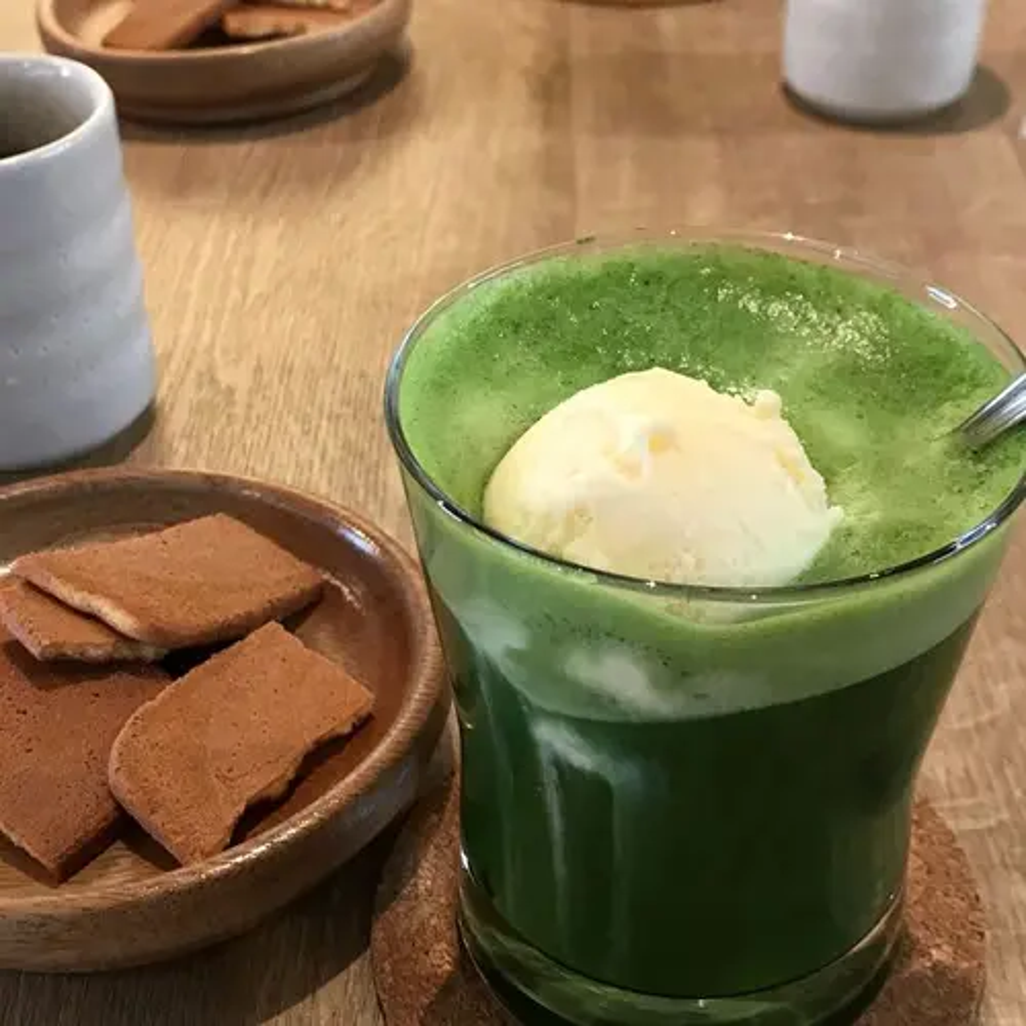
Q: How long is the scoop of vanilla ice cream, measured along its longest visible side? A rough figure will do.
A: 5 cm
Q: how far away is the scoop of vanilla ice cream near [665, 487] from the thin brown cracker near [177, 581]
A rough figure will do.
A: 12 cm
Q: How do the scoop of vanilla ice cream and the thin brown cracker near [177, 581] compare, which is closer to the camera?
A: the scoop of vanilla ice cream
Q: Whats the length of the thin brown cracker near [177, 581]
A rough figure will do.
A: 5 cm
